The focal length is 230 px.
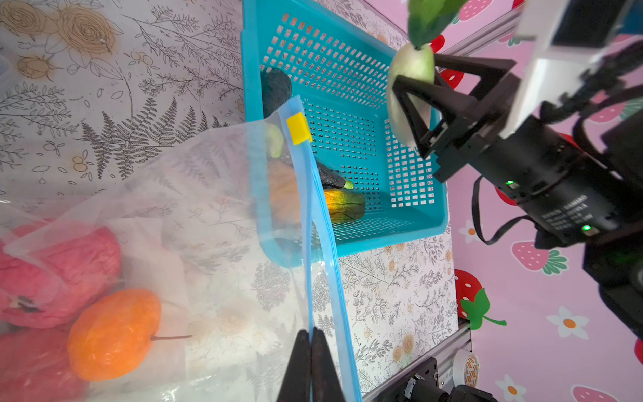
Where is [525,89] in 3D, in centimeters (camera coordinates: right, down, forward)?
(14.2, -7.2, 17.0)

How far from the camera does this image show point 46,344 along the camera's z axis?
15.6 centimetres

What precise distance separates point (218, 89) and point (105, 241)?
7.92 inches

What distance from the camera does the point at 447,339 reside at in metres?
0.591

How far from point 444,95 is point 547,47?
65mm

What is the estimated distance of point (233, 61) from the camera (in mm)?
307

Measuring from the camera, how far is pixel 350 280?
0.399 m

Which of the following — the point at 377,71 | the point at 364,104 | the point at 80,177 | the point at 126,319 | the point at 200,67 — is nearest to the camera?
the point at 126,319

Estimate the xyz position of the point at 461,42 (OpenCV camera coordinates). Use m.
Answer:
(0.390, -0.414, 0.681)

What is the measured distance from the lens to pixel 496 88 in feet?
0.663

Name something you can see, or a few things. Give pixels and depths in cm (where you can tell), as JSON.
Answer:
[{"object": "thin stalk", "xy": [171, 338], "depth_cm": 21.0}, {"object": "green-and-orange cucumber", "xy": [342, 205], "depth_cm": 34.1}, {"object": "thin light-blue zipper", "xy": [334, 268]}]

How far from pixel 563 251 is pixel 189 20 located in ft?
2.647

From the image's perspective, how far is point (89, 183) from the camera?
206 millimetres

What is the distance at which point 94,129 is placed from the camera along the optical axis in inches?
8.36

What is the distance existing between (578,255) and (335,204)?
575 millimetres

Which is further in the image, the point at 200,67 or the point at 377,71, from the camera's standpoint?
the point at 377,71

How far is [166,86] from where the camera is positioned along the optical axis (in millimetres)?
255

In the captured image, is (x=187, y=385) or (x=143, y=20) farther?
(x=143, y=20)
